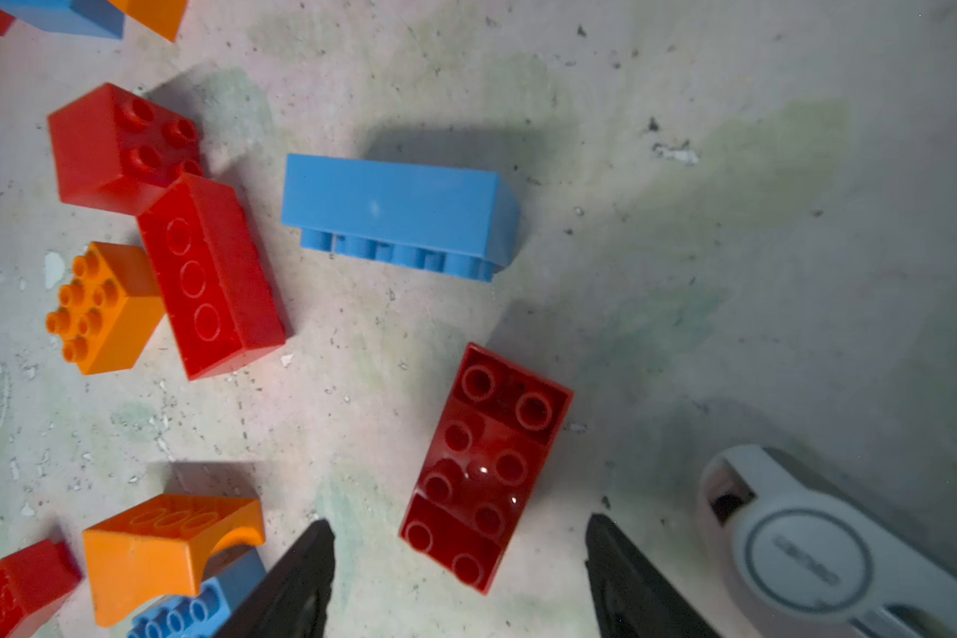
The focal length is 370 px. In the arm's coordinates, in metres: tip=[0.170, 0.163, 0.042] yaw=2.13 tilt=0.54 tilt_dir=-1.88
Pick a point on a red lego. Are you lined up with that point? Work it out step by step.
Red lego: pixel (483, 470)
Going straight down, the gripper lands at: (470, 505)
Offset right in the picture ≈ 0.004 m
Offset up in the picture ≈ 0.010 m
Picture right, in the arm's axes = (cos(yaw), sin(yaw)) = (cos(2.13), sin(2.13)) = (-0.531, 0.848)
Picture up, in the arm's axes = (-sin(yaw), cos(yaw)) = (-0.848, -0.531)
Move = offset right * picture right + offset up * picture up = 0.004 * (-0.531, 0.848) + 0.010 * (-0.848, -0.531) = (-0.011, -0.002) m
Goal = tip + move = (0.170, 0.163) + (-0.011, -0.002) = (0.159, 0.161) m
Distance to move = sqrt((-0.011)^2 + (-0.002)^2) = 0.011 m
Lined up (within 0.02 m)? 0.011 < 0.02, so yes
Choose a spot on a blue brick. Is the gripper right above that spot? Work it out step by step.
Blue brick: pixel (398, 216)
Going straight down, the gripper lands at: (470, 505)
Offset right in the picture ≈ -0.016 m
Offset up in the picture ≈ 0.076 m
Picture right, in the arm's axes = (cos(yaw), sin(yaw)) = (cos(2.13), sin(2.13)) = (-0.531, 0.848)
Picture up, in the arm's axes = (-sin(yaw), cos(yaw)) = (-0.848, -0.531)
Move = offset right * picture right + offset up * picture up = -0.016 * (-0.531, 0.848) + 0.076 * (-0.848, -0.531) = (-0.056, -0.054) m
Goal = tip + move = (0.170, 0.163) + (-0.056, -0.054) = (0.114, 0.109) m
Distance to move = sqrt((-0.056)^2 + (-0.054)^2) = 0.078 m
Lined up (within 0.02 m)? 0.078 >= 0.02, so no
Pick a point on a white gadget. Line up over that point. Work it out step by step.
White gadget: pixel (806, 549)
Going straight down, the gripper lands at: (470, 505)
Offset right in the picture ≈ 0.075 m
Offset up in the picture ≈ 0.009 m, after correcting for the viewing angle (in raw pixels, the point is below the landing spot)
Picture right, in the arm's axes = (cos(yaw), sin(yaw)) = (cos(2.13), sin(2.13)) = (-0.531, 0.848)
Picture up, in the arm's axes = (-sin(yaw), cos(yaw)) = (-0.848, -0.531)
Move = offset right * picture right + offset up * picture up = 0.075 * (-0.531, 0.848) + 0.009 * (-0.848, -0.531) = (-0.047, 0.059) m
Goal = tip + move = (0.170, 0.163) + (-0.047, 0.059) = (0.123, 0.222) m
Distance to move = sqrt((-0.047)^2 + 0.059^2) = 0.075 m
Already lined up (within 0.02 m)? 0.075 >= 0.02, so no
